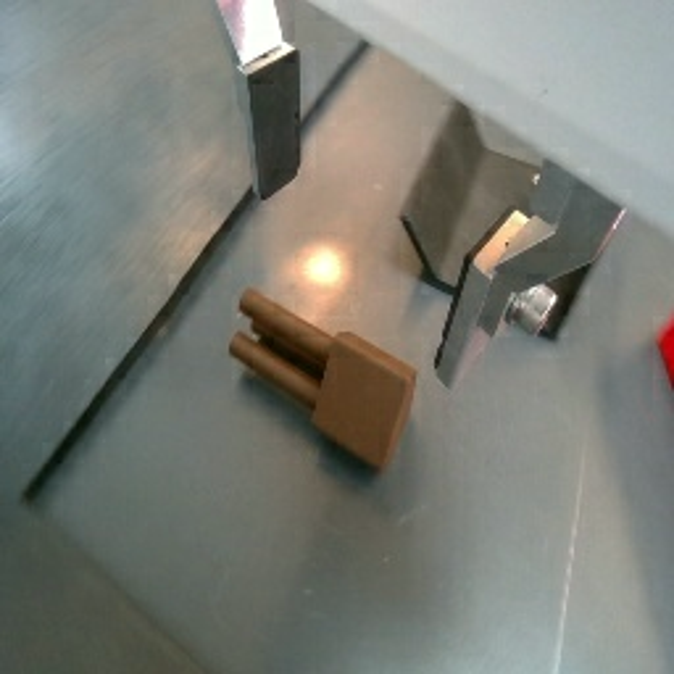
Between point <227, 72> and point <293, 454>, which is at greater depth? That would be point <227, 72>.
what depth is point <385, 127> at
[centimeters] Somewhere near 35.8 centimeters.
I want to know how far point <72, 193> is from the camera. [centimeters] 23.7 centimeters or so.
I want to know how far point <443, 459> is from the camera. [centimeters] 21.8 centimeters or so.
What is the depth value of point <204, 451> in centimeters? About 22.5 centimeters.
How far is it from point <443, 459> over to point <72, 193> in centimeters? 23.8 centimeters or so.
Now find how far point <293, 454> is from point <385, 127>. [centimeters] Approximately 23.9 centimeters.
